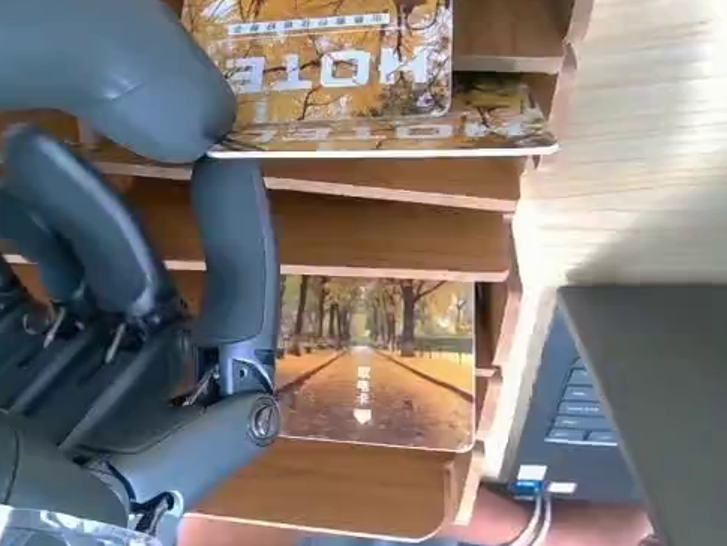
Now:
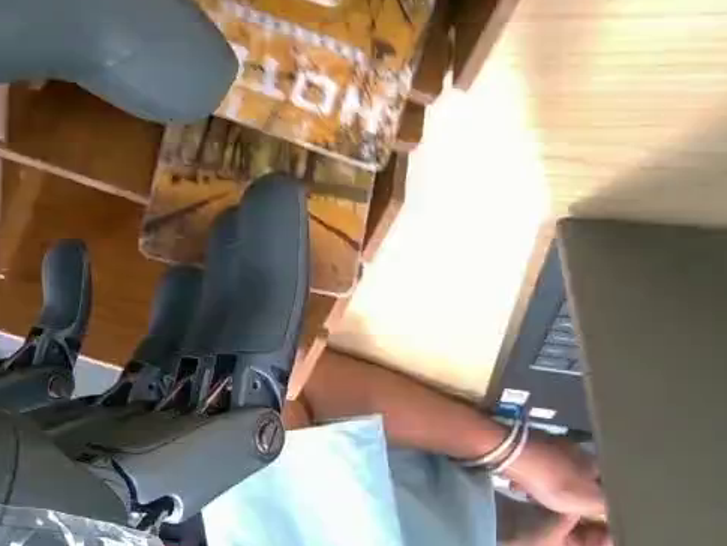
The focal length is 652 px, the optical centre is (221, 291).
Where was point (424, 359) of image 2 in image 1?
hidden
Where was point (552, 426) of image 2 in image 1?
[571, 496]
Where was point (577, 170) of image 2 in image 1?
[577, 237]
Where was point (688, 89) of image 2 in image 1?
[673, 152]
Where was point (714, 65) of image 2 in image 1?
[694, 128]
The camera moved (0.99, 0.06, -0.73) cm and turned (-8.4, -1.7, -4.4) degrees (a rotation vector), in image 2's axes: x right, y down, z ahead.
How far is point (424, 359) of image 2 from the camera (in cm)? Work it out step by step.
Match in image 1: hidden, so can't triangulate
Estimated depth ≈ 43.9 cm
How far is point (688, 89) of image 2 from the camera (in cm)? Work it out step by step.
Match in image 1: (673, 152)
Lens distortion: too large to triangulate
Estimated depth ≈ 22.1 cm
